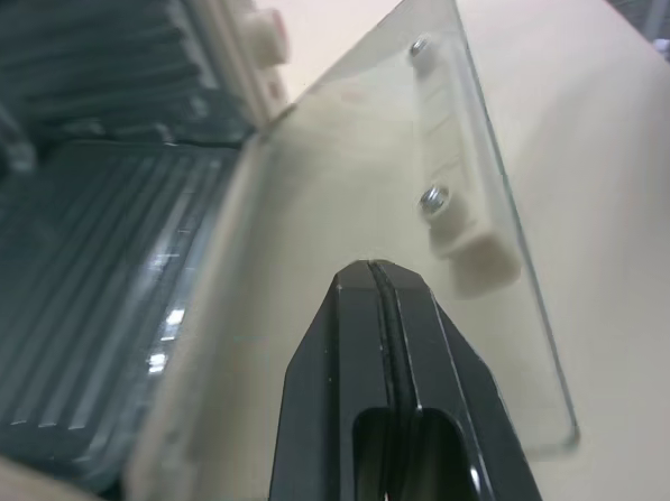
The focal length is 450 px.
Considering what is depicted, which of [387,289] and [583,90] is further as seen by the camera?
[583,90]

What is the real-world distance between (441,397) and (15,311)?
0.857 ft

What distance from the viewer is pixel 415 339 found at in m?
0.066

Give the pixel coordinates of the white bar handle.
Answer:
(458,192)

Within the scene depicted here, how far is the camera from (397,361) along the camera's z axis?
0.209 feet

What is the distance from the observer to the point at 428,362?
0.208 ft

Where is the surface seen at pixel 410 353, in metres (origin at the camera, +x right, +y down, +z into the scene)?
(0.011, 0.015, 0.064)

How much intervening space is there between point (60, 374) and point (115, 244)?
0.083m

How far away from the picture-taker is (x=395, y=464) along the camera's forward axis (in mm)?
62

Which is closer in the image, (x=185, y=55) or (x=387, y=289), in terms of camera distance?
(x=387, y=289)

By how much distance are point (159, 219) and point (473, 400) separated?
0.249 metres

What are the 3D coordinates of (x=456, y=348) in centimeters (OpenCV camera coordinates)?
(1.8, 1.5, 6.6)

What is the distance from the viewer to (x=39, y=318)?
233mm

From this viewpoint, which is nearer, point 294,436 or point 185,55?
point 294,436

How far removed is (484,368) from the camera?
6.4cm

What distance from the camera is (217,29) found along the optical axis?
0.256 metres

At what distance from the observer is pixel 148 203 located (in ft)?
0.929

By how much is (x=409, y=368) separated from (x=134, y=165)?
11.92 inches
